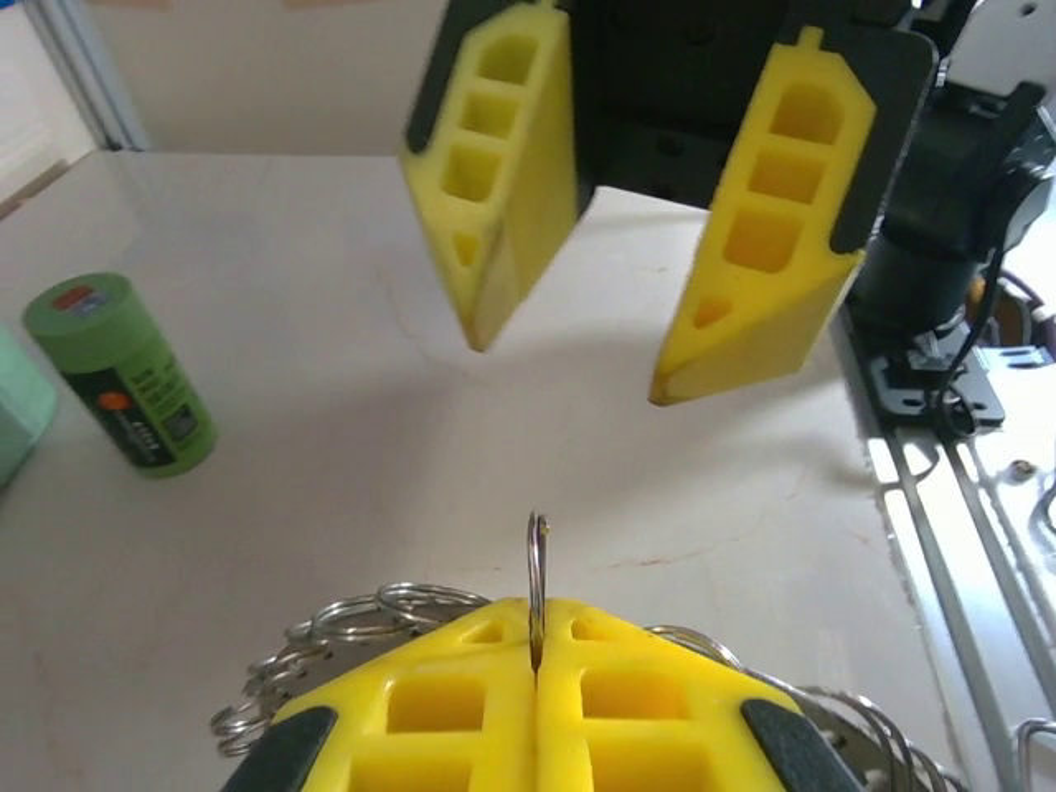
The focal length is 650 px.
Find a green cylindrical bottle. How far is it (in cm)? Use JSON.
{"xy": [89, 322], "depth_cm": 29.8}
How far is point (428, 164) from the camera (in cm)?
12.3
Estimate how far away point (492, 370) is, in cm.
41.8
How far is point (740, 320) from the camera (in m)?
0.106
